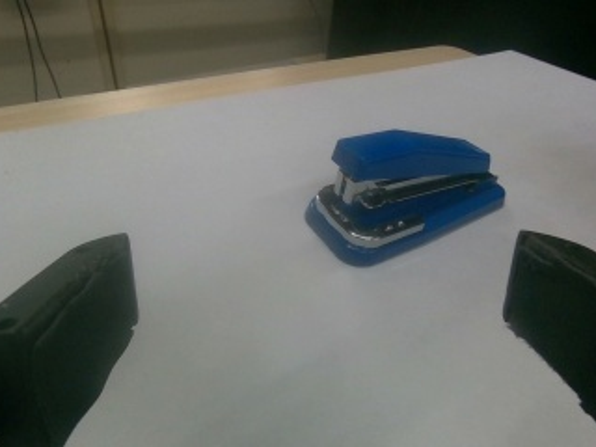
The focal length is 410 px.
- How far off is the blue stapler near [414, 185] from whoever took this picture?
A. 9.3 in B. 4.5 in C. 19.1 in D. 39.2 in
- A
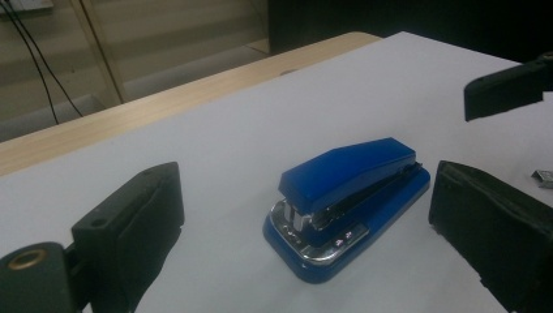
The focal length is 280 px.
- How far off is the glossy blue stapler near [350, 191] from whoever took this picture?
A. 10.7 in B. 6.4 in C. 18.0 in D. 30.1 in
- B
